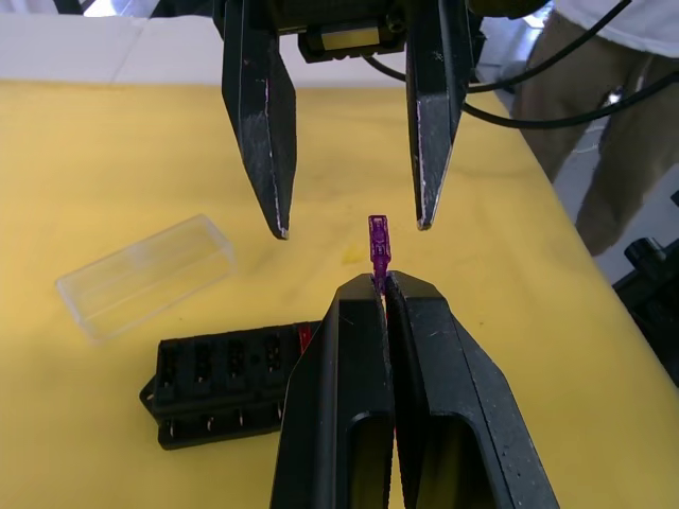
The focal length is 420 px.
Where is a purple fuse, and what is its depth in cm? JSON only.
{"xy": [379, 241], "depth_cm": 9.4}
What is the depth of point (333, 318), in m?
0.07
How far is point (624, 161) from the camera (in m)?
0.92
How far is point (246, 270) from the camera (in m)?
0.26
